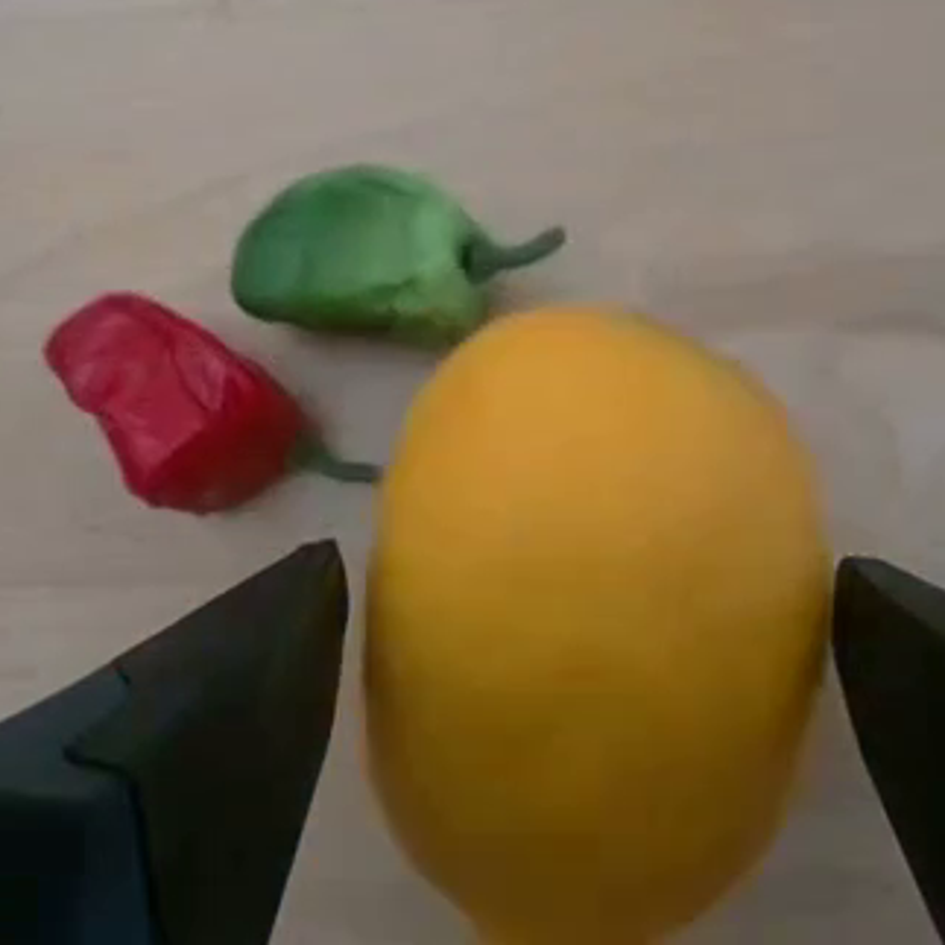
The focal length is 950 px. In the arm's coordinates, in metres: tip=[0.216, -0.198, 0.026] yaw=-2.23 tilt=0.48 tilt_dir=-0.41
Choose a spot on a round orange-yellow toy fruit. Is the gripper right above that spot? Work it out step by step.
Round orange-yellow toy fruit: at (595, 610)
Where the gripper would land: (600, 586)
Gap right in the image ≈ 0.000 m
Gap up in the image ≈ -0.001 m
Image right, in the arm's axes = (cos(yaw), sin(yaw)) = (cos(-2.23), sin(-2.23)) = (-0.612, -0.790)
Image up, in the arm's axes = (-sin(yaw), cos(yaw)) = (0.790, -0.612)
Move = gap right · image right + gap up · image up = 0.000 · (-0.612, -0.790) + (-0.001) · (0.790, -0.612) = (-0.001, 0.001) m
Goal = tip + move = (0.216, -0.198) + (-0.001, 0.001) = (0.215, -0.197) m
Distance to move = √((-0.001)² + 0.001²) = 0.001 m
Lined up (within 0.02 m)? 0.001 < 0.02, so yes
